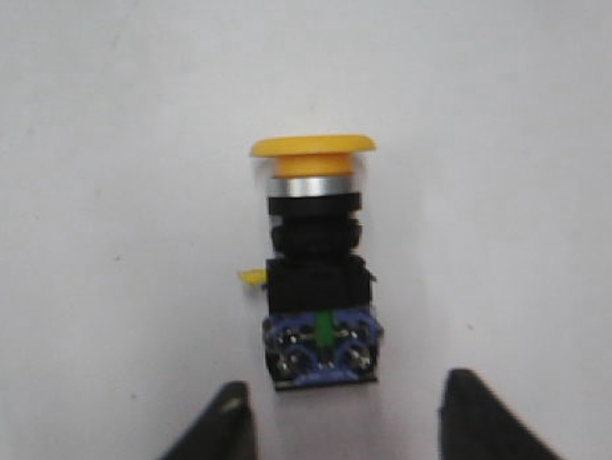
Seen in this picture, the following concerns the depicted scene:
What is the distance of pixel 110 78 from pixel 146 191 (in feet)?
0.12

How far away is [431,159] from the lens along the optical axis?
8.35 inches

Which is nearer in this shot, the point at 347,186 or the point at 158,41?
the point at 347,186

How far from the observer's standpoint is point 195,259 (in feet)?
0.69

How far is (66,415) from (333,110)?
0.13 metres

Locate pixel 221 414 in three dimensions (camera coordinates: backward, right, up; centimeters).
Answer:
(-9.9, -1.3, -2.8)

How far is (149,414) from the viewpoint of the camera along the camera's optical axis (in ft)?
0.70

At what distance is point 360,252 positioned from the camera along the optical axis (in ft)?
0.70

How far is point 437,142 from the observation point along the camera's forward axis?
0.695 feet

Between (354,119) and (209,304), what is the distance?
0.08 m

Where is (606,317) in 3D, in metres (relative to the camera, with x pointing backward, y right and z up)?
(-0.219, 0.104, -0.030)

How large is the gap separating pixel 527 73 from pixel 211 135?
0.10 m

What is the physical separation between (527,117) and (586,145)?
2.3cm

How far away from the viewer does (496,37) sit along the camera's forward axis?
210 millimetres

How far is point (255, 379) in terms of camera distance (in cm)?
21.4

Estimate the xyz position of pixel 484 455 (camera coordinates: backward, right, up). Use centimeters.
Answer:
(-8.5, 2.4, -3.0)

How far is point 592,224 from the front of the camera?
0.710 feet

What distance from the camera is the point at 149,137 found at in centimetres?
20.8

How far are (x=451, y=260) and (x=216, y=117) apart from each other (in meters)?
0.09

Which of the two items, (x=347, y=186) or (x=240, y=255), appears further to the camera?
(x=240, y=255)
